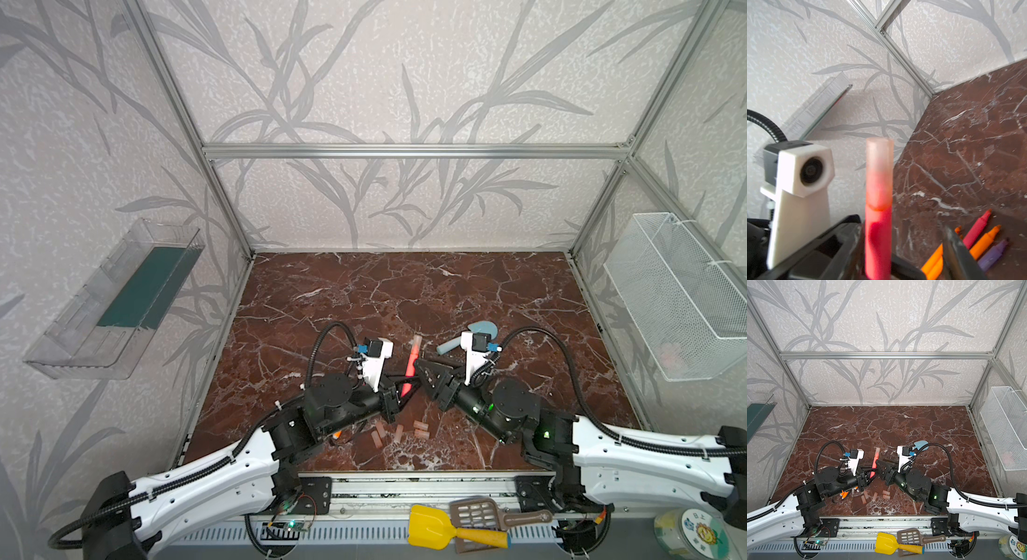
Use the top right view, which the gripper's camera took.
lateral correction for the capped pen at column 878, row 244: Left
